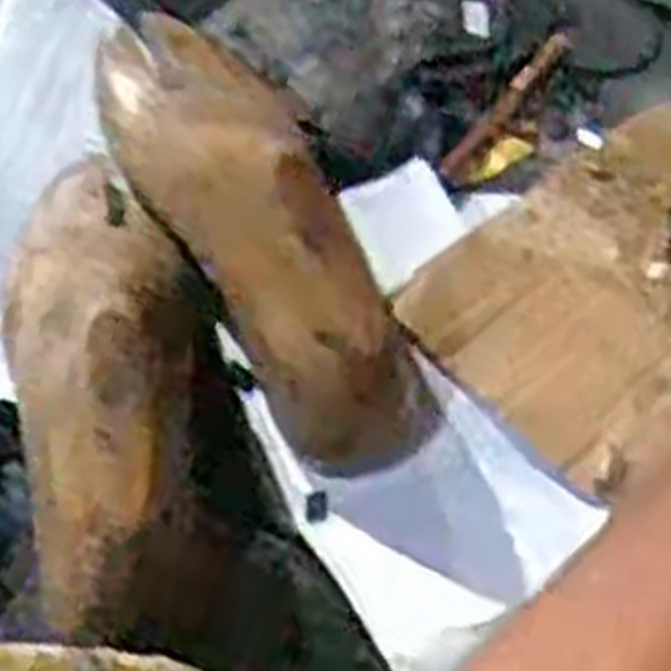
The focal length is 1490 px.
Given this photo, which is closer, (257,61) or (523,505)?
(523,505)

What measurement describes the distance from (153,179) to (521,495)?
0.20 meters

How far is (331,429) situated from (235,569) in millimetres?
81

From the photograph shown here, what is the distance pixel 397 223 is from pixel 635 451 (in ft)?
0.48

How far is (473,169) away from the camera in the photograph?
74.0cm

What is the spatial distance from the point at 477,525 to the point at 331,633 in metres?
0.08

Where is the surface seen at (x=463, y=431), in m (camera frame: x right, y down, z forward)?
(0.051, 0.038, 0.609)

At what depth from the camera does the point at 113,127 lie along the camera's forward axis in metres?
0.67

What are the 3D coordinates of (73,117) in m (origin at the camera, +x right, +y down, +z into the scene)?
(-0.121, -0.100, 0.677)

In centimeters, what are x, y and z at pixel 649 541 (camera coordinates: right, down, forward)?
(11.9, 7.7, 58.2)

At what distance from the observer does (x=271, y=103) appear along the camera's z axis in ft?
2.17

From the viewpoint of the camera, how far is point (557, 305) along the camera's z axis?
2.152ft

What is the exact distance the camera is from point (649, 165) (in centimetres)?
68.8

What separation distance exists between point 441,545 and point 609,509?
0.07m

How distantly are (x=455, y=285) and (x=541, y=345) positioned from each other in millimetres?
46

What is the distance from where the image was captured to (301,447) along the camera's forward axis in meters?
0.60

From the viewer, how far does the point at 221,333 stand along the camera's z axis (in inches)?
24.76

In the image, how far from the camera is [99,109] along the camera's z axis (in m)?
0.68

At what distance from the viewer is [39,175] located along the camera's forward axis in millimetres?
664

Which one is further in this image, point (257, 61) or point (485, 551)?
point (257, 61)
